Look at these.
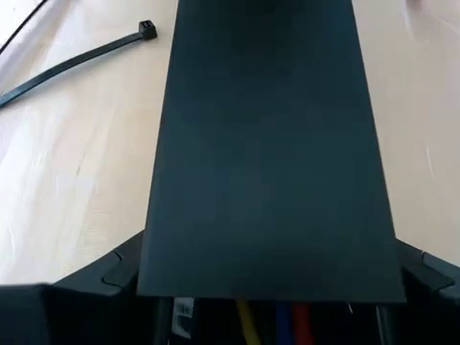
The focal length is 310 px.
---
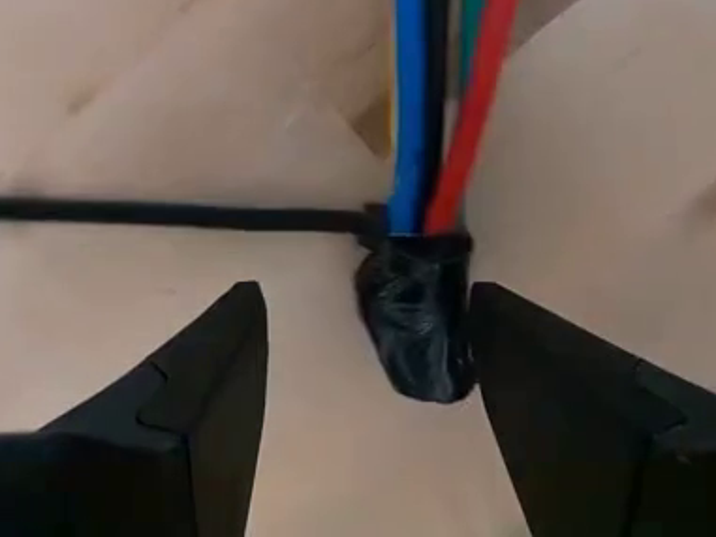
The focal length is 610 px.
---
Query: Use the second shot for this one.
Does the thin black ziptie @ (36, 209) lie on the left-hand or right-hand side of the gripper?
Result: left
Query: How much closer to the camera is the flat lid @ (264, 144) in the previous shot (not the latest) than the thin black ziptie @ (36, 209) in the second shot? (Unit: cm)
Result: 4.1 centimeters
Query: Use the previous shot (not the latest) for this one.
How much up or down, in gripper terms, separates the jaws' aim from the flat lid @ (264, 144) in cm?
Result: 3.7 centimeters up
